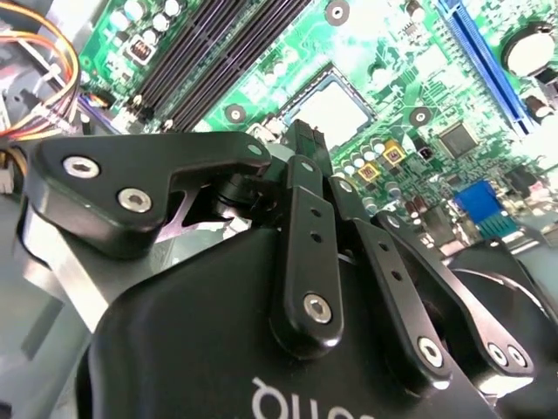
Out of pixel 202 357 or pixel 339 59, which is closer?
pixel 202 357

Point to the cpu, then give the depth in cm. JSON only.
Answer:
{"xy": [336, 109], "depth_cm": 19.1}

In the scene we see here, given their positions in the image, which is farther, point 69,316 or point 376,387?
point 69,316

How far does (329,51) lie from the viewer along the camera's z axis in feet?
0.579

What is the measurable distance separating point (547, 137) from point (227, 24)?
0.641 feet

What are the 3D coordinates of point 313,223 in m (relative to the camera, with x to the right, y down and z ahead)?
(0.010, 0.004, 0.093)

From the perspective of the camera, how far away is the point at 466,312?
0.100 meters

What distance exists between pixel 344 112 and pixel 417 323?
0.454 feet

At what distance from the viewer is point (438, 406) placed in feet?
0.234

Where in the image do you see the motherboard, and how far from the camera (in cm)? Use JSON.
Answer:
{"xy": [411, 52], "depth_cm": 17.6}

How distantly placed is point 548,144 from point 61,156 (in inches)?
9.92

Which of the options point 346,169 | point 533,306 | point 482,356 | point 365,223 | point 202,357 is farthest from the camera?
point 346,169

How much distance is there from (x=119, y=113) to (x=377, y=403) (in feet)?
0.600

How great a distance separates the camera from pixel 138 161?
85 millimetres

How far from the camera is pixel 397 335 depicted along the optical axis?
74 mm

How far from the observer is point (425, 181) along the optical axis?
228 mm

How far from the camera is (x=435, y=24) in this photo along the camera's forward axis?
6.58 inches

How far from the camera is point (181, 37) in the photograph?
0.554ft

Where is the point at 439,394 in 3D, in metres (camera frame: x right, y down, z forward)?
(0.035, 0.040, 0.074)
